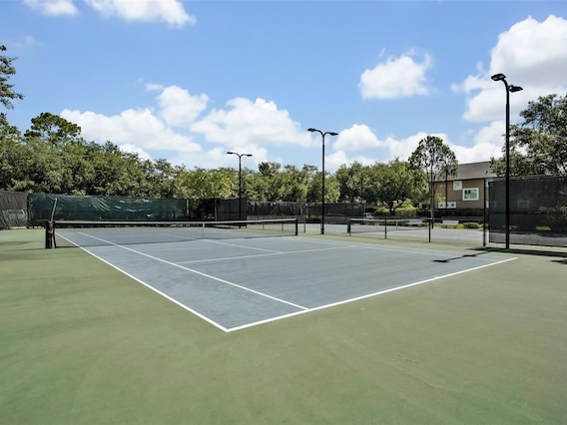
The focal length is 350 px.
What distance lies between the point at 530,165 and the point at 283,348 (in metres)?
29.6

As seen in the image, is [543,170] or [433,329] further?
[543,170]

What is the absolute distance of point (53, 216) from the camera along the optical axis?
28.8 m

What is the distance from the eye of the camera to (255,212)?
37.8 metres

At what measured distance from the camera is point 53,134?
61.5 metres

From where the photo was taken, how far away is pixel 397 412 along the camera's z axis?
2856mm

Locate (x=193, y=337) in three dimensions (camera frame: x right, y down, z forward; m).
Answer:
(-1.19, 1.64, 4.52)

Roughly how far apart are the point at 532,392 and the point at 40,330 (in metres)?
5.89

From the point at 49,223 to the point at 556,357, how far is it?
57.5 ft

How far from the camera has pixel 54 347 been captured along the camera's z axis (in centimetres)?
419

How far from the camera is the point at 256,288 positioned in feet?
23.9

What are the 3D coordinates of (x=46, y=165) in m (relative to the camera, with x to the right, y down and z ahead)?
(-25.47, -5.09, 36.79)

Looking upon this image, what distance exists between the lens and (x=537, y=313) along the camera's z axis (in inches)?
223

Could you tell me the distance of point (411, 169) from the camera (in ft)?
167

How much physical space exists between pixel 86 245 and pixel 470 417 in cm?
1700

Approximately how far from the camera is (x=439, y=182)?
188ft

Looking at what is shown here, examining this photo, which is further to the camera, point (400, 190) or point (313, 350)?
point (400, 190)

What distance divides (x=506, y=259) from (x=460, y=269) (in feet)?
11.3

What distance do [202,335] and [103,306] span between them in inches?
97.7

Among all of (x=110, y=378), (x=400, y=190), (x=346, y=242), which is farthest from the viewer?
(x=400, y=190)

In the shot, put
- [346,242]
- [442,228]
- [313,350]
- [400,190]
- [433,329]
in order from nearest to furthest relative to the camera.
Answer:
[313,350] < [433,329] < [346,242] < [442,228] < [400,190]

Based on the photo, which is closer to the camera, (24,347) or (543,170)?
(24,347)

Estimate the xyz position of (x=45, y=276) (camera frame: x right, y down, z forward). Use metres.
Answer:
(-6.04, 1.63, 8.69)
